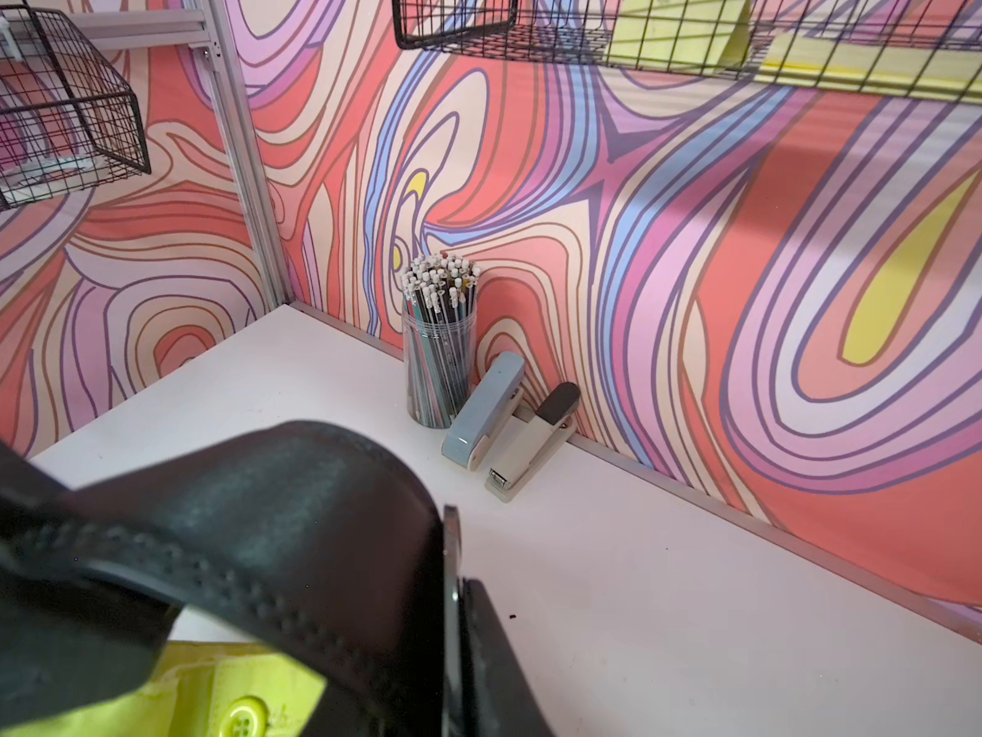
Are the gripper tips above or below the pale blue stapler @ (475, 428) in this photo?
The gripper tips appear below the pale blue stapler @ (475, 428) in the photo.
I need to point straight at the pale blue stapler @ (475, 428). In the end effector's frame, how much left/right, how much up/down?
It's 4.4 centimeters right and 17.7 centimeters down in the gripper's frame.
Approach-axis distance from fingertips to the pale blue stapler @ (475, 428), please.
I'd say 32.6 centimeters.
